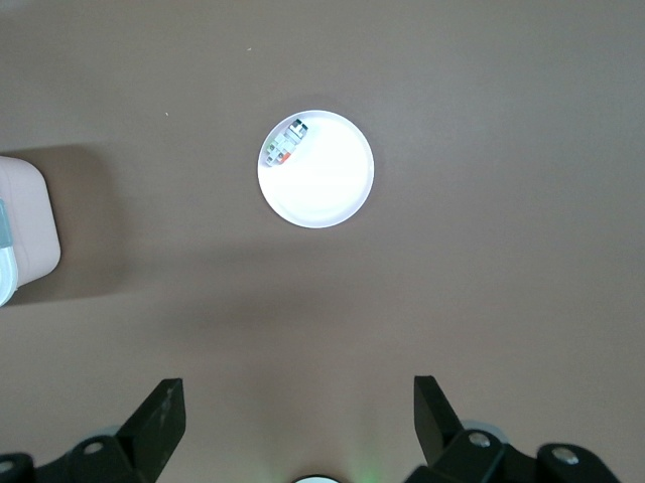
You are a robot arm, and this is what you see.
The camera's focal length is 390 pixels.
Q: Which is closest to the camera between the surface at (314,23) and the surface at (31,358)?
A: the surface at (314,23)
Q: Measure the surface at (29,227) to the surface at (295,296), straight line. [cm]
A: approximately 41.7 cm
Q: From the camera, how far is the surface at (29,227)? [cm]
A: approximately 57.6 cm
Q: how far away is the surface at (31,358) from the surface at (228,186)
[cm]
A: approximately 47.9 cm
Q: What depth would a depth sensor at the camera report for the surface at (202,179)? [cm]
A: approximately 64.1 cm
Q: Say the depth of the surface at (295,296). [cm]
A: approximately 67.0 cm
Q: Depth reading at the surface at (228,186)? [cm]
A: approximately 64.2 cm
